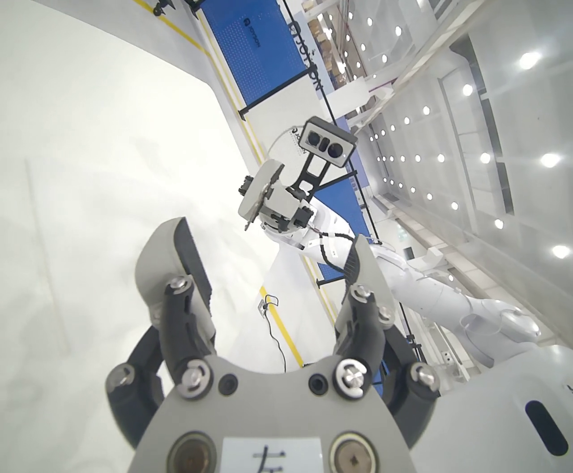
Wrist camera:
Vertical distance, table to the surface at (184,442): 0.21 m.
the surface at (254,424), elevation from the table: 0.23 m.
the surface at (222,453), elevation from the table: 0.22 m.
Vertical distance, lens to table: 0.26 m.
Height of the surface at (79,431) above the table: 0.00 m.
